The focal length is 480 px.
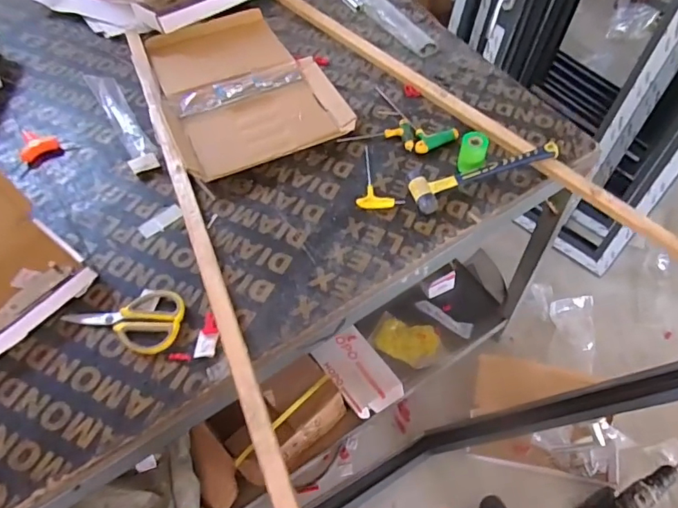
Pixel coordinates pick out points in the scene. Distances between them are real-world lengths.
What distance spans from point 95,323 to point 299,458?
0.64 m

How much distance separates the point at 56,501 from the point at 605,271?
1.67m

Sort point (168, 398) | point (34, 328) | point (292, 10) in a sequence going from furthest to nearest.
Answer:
point (292, 10) > point (34, 328) > point (168, 398)

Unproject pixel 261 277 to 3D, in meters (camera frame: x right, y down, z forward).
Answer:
(-0.111, 0.037, 0.723)

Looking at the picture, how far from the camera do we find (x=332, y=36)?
1.06 metres

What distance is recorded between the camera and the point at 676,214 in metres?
1.83

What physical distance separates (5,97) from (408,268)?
875mm

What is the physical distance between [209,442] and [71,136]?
713 mm

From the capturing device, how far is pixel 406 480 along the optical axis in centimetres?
128.7

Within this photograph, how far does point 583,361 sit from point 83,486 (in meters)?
1.41

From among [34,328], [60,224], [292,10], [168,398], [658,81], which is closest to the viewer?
[168,398]

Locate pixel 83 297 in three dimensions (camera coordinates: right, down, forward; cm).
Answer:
(-36.5, 6.6, 73.3)

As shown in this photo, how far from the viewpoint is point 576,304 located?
1528 mm

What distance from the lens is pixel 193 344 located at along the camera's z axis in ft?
2.19

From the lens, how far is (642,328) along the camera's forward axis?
1.51m

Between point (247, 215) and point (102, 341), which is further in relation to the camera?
point (247, 215)

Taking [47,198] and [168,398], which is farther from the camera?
[47,198]

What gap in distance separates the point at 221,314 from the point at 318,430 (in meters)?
0.62

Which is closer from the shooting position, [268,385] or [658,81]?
[268,385]

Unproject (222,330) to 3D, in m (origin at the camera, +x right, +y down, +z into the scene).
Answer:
(-0.154, 0.104, 0.657)

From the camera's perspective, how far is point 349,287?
2.321 feet

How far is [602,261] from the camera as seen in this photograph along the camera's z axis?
1.63m

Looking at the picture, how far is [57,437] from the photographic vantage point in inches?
24.27
